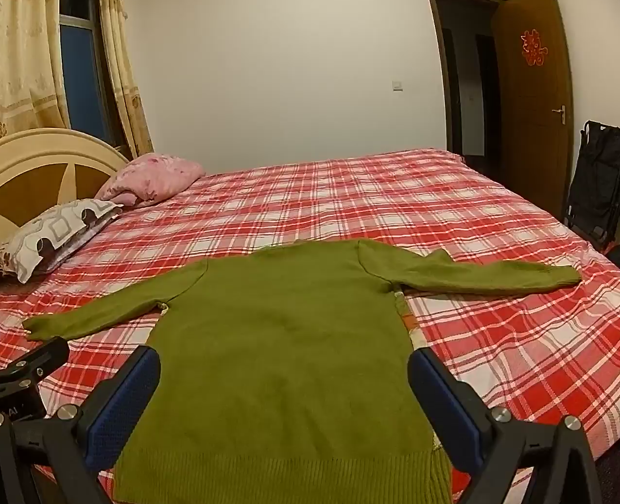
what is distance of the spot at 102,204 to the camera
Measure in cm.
I'd say 99.0 cm.

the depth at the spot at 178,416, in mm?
That's 295 mm.

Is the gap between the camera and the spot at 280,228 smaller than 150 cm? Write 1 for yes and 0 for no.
1

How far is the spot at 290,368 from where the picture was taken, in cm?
About 35.1 cm from the camera.

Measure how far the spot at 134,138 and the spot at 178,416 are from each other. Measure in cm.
About 188.1 cm, straight-line.

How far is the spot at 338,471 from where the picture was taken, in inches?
The spot at 338,471 sits about 9.3 in away.

